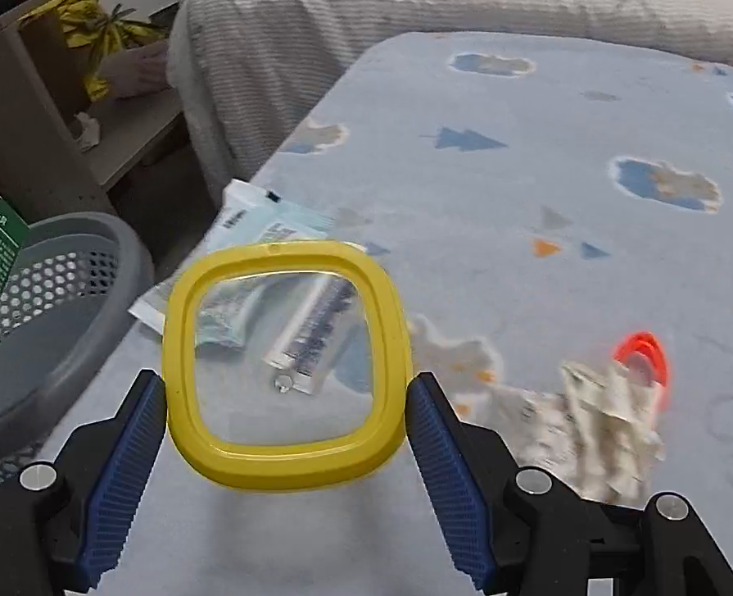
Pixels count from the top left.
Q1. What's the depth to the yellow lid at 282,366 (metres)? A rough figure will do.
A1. Roughly 0.23 m from the viewpoint.

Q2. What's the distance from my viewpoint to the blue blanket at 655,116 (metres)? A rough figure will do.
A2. It's about 0.36 m away.

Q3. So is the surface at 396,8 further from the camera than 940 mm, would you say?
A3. no

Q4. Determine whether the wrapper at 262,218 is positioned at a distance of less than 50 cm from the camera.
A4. yes

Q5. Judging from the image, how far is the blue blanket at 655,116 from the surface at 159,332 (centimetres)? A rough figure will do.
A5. It's about 42 cm.

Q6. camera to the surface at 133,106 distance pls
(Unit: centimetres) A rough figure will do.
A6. It's roughly 88 cm from the lens.

